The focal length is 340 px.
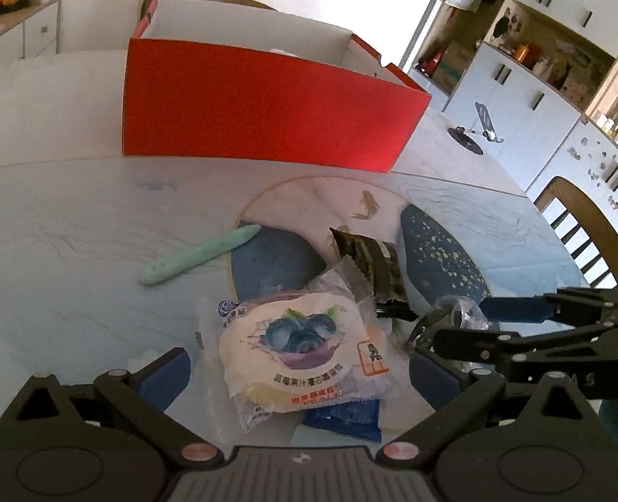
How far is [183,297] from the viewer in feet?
0.646

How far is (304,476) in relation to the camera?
0.051m

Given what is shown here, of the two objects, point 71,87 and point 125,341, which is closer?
point 125,341

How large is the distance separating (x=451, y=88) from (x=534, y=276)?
2571 mm

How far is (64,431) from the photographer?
0.053 m

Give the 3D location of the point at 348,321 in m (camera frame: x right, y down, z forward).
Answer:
(0.018, 0.033, 0.156)

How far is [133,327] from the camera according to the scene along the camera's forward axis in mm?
172

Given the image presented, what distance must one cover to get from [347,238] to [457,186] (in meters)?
0.271

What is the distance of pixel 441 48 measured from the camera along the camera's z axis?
8.027 ft

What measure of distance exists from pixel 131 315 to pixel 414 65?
3252 millimetres

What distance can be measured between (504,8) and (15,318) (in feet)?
9.736

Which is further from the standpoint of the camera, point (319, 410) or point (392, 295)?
point (392, 295)

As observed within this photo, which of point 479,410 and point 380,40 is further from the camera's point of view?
point 380,40

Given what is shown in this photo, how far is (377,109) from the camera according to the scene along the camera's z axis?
0.301 m

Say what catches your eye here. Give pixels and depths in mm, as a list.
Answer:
- blueberry pastry packet [299,353]: 147 mm
- blue sachet [345,415]: 165 mm
- mint-green pen [198,261]: 216 mm
- pale table [51,256]: 178 mm
- red box [258,119]: 278 mm

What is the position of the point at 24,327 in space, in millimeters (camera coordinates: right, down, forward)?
(-164, 42, 143)

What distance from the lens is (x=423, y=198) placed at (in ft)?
1.225

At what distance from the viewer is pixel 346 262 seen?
0.636ft
